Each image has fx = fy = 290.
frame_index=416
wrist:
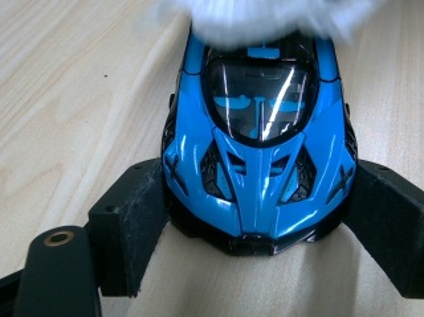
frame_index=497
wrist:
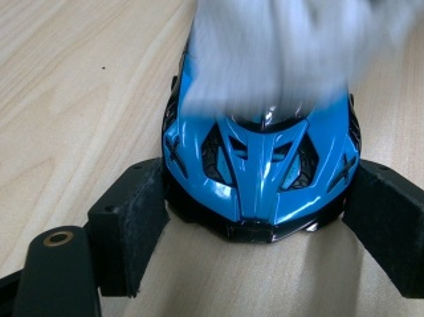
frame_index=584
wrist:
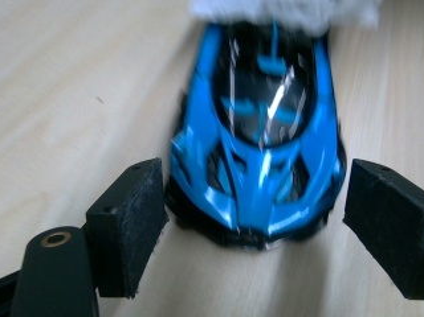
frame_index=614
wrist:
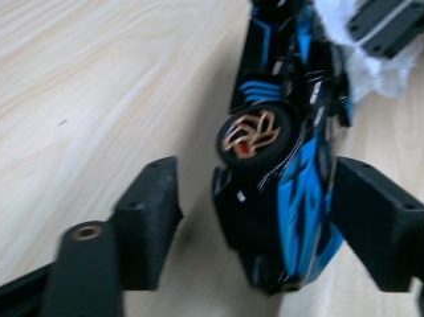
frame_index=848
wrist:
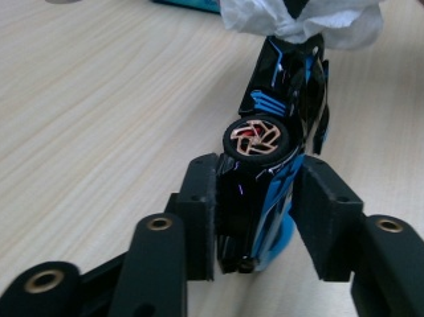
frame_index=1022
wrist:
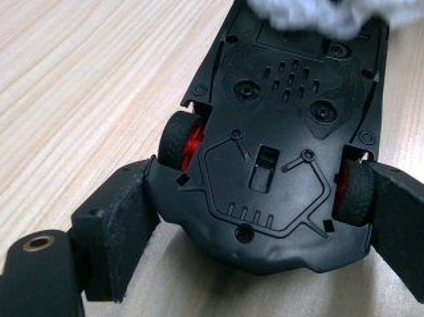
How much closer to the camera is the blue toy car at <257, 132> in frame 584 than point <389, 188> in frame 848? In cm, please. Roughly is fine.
6
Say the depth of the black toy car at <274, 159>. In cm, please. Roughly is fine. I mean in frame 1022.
8
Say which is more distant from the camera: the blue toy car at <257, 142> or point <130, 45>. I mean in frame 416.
point <130, 45>
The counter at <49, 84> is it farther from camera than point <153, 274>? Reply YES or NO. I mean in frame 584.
YES
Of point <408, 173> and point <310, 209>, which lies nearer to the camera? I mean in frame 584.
point <310, 209>
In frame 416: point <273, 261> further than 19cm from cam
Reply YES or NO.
NO
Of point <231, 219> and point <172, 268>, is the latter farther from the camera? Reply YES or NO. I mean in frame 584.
YES
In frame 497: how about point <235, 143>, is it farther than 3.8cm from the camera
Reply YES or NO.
YES
